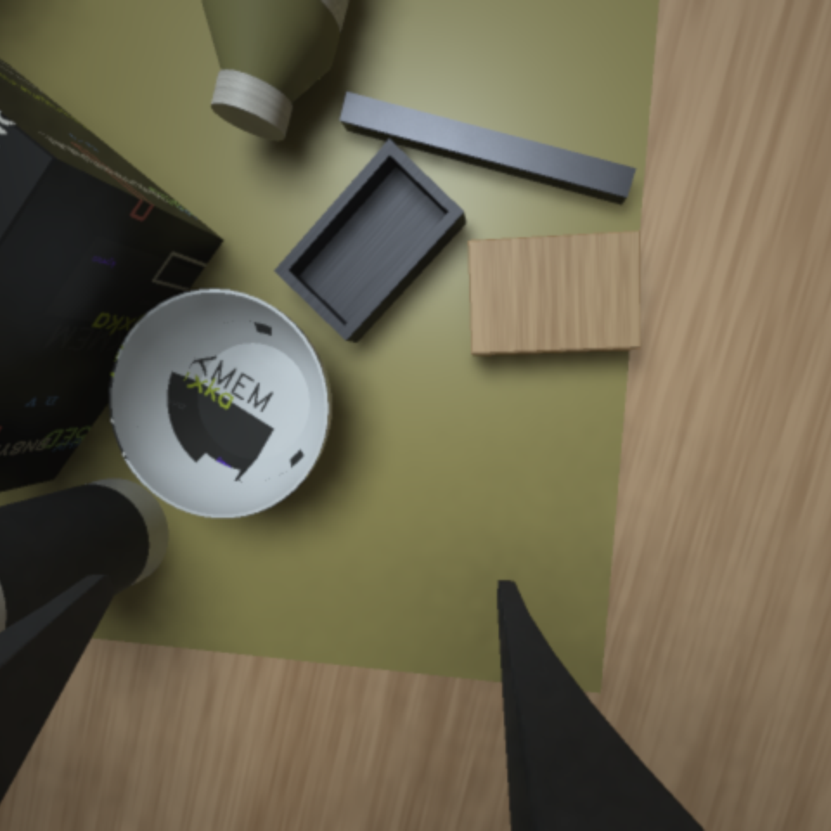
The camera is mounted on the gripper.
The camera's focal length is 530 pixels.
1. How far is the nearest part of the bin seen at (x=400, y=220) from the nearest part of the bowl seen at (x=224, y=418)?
1.2 cm
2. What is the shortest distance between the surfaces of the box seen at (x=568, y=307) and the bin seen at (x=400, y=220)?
1.0 cm
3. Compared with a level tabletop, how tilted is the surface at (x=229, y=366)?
0°
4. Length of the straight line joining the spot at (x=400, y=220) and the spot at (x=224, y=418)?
12.6 cm
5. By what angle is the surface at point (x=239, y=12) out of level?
30°
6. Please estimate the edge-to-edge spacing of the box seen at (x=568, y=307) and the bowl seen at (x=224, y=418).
6.2 cm
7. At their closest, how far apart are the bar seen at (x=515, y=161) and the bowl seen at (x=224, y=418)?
9.0 cm
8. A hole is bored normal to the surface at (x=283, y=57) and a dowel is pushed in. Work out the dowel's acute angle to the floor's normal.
57°
